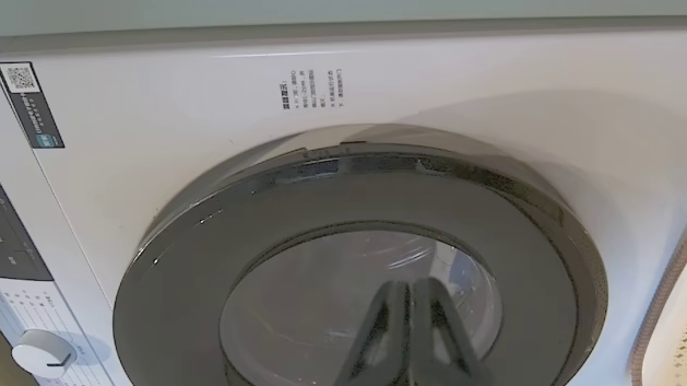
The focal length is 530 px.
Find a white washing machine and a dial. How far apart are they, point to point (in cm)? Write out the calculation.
White washing machine: at (178, 185), depth ~ 39.8 cm
Dial: at (42, 351), depth ~ 48.2 cm
Difference across the image ~ 22.0 cm
Depth difference = 48.2 - 39.8 = 8.4 cm
Distance = sqrt(difference across the image**2 + depth difference**2) = sqrt(22.0**2 + 8.4**2) = 23.5 cm
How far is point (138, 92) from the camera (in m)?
0.35
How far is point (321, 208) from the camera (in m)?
0.39
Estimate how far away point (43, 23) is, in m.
0.31
